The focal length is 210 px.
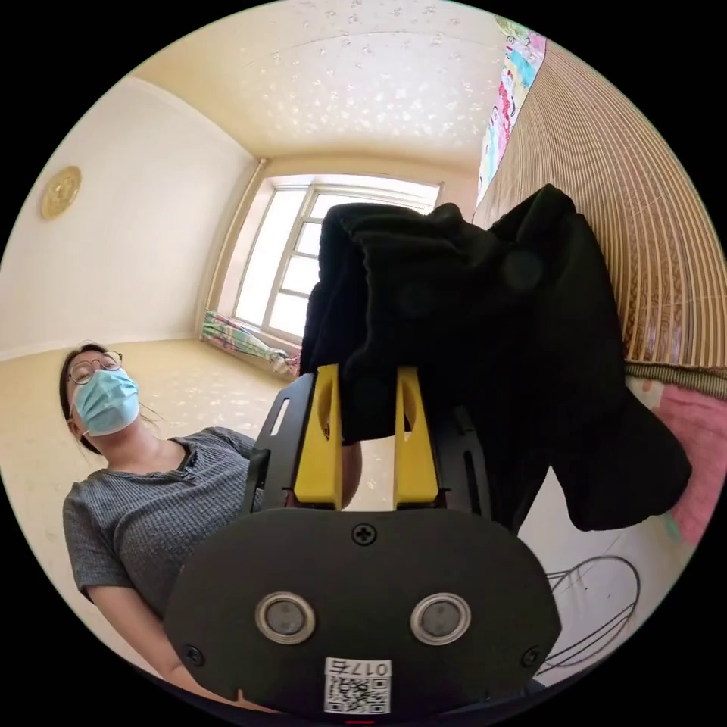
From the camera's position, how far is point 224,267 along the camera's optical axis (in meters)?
1.993

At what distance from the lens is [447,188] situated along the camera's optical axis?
4.226ft

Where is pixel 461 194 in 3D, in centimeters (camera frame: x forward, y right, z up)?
(126.7, 78.3, 143.8)

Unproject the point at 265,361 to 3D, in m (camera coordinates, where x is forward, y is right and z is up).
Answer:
(1.969, -0.976, 0.108)

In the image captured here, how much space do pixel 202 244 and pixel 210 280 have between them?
44.8 centimetres

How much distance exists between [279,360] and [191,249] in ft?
5.673

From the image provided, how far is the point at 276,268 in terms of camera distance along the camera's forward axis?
207.2 cm

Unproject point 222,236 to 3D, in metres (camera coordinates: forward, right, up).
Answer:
(1.897, -1.691, 1.609)

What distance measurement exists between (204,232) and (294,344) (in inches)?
68.72

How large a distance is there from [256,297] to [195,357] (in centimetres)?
97.5

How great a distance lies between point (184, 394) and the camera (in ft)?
3.868

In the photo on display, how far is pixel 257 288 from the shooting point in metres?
2.191

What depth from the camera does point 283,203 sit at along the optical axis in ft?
6.358

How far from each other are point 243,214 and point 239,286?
0.878 meters

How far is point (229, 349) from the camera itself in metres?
2.079

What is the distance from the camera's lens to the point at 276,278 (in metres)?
2.036

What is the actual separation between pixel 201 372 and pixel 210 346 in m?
0.784

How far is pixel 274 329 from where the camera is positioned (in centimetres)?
212.4

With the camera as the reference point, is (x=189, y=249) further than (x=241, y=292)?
No
